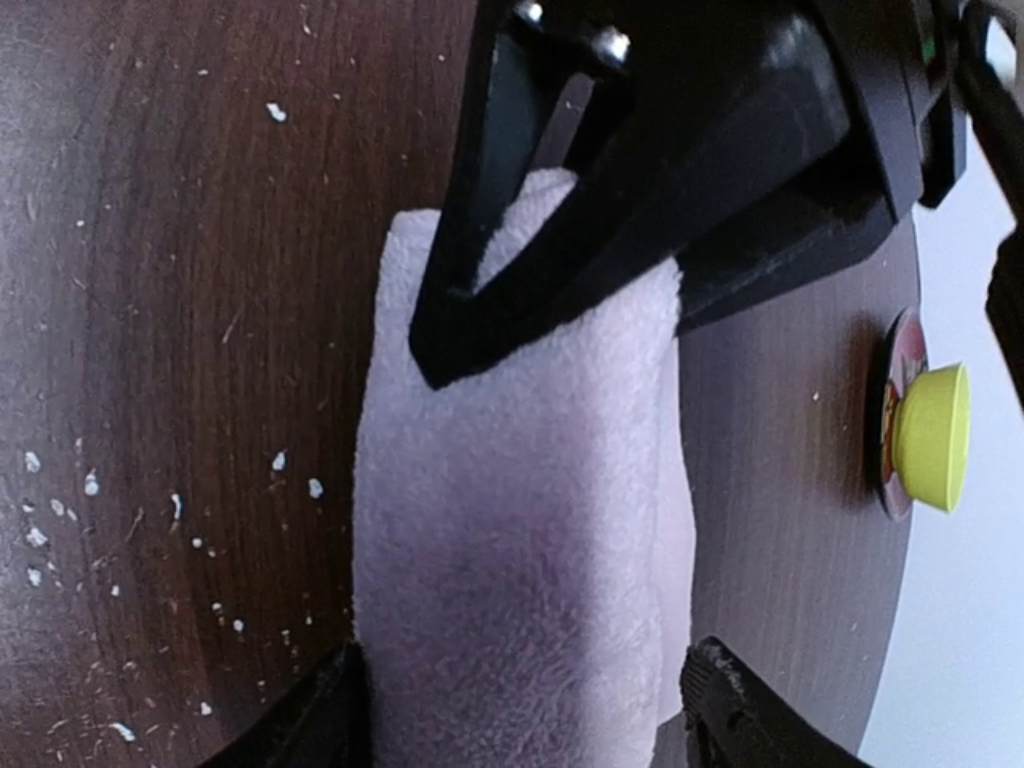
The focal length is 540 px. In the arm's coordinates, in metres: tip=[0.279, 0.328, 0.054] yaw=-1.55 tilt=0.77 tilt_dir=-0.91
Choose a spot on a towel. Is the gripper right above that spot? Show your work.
Towel: at (524, 536)
Going straight down, the gripper lands at: (528, 671)
Offset right in the image ~ -0.008 m
Offset up in the image ~ 0.031 m
Image right, in the arm's axes = (cos(yaw), sin(yaw)) = (cos(-1.55), sin(-1.55)) = (0.021, -1.000)
Image up, in the arm's axes = (-sin(yaw), cos(yaw)) = (1.000, 0.021)
Move = offset right * image right + offset up * image up = -0.008 * (0.021, -1.000) + 0.031 * (1.000, 0.021) = (0.031, 0.009) m
New position = tip + move = (0.279, 0.328) + (0.031, 0.009) = (0.310, 0.337) m
Length of the move = sqrt(0.031**2 + 0.009**2) = 0.032 m
Lined up (within 0.02 m)? 0.032 >= 0.02, so no
